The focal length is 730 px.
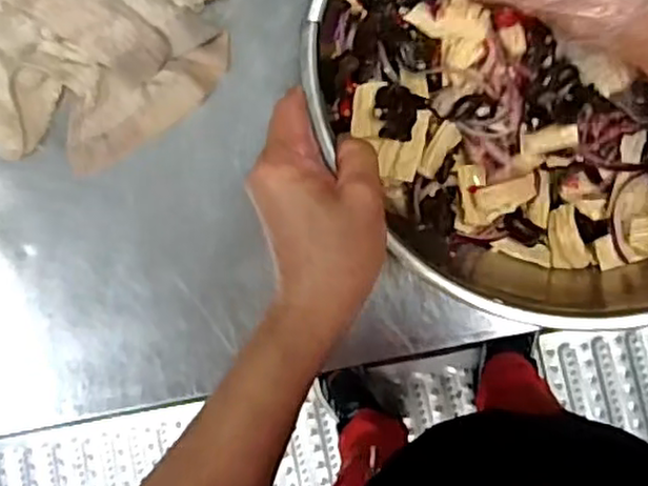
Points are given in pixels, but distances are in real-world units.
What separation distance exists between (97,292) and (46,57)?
166mm

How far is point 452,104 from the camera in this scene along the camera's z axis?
1.374ft

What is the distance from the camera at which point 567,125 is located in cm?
42.0

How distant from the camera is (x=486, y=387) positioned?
1111 millimetres

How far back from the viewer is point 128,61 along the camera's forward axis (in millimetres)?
463

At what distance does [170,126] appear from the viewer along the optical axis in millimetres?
491

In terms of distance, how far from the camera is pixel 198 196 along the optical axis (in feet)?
1.622

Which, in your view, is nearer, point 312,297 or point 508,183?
point 312,297

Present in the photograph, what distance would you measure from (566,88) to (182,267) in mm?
275

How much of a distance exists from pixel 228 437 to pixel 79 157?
0.244m

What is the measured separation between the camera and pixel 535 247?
45.6cm

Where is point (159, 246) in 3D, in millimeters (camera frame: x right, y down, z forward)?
(-114, 1, 505)

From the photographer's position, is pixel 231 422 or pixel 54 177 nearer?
pixel 231 422

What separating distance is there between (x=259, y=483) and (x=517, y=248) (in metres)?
0.214

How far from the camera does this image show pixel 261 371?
35.8 centimetres

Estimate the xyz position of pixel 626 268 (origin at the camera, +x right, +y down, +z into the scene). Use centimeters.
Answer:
(18.4, 1.4, 45.0)

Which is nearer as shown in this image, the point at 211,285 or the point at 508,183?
the point at 508,183

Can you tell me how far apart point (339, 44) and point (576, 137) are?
0.149m

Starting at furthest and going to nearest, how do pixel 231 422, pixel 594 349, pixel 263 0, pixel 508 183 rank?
pixel 594 349, pixel 263 0, pixel 508 183, pixel 231 422

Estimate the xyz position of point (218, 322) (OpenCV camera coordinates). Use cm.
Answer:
(-7.2, 5.2, 50.4)

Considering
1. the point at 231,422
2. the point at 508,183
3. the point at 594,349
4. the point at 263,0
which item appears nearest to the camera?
the point at 231,422

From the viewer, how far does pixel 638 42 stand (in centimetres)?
36.1

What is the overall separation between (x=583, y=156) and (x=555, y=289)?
0.272 feet
